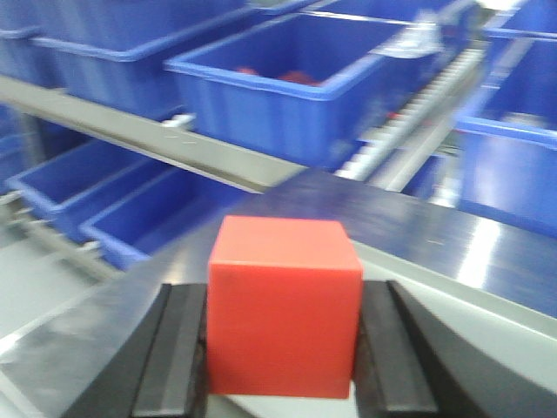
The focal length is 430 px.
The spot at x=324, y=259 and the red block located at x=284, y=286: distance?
Approx. 1.1 cm
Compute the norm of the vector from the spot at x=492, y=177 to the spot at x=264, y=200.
Approx. 31.3 cm
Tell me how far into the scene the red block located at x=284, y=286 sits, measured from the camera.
Approx. 9.7 cm
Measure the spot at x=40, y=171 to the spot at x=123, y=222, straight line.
Approx. 43.2 cm
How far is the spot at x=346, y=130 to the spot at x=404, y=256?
Approx. 33.3 cm
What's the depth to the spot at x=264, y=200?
Approx. 62.7 cm
